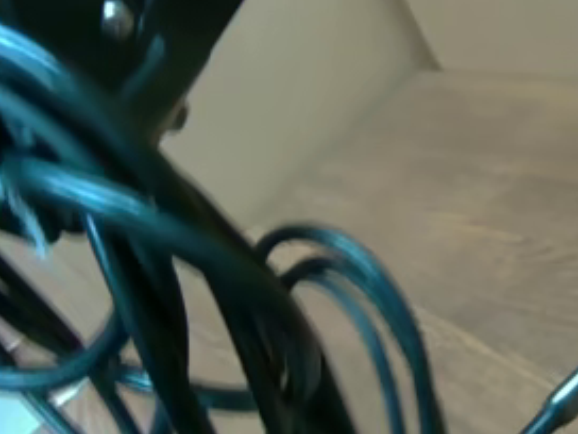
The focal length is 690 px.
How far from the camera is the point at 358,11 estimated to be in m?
1.081

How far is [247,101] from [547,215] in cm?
51.3

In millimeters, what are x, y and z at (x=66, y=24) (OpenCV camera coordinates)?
(-45, -40, 154)

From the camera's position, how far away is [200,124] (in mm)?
1025

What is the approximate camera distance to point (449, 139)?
920 millimetres

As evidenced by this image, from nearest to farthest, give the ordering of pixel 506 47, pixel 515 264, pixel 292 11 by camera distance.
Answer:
pixel 515 264
pixel 506 47
pixel 292 11

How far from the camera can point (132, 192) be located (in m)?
0.106

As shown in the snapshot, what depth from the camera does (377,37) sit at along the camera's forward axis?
1104mm

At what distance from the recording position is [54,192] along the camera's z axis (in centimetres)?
10.7

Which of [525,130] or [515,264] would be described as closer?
[515,264]

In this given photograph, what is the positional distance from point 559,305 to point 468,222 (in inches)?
7.56

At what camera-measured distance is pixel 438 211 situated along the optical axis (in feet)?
2.660

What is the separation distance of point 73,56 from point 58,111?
51 mm

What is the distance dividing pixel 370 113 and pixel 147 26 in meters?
0.991

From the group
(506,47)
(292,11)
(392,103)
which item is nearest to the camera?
(506,47)

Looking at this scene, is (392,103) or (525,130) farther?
(392,103)

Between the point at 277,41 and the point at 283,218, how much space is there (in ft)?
0.856

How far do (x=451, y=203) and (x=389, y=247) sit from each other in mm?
91

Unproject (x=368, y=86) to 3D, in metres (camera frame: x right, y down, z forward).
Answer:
(0.132, -0.213, 1.122)

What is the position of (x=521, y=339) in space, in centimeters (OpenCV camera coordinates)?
(20.6, 10.8, 58.5)

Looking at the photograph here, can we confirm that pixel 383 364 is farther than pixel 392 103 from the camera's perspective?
No

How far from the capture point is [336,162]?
1.069 m

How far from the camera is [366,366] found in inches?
26.85
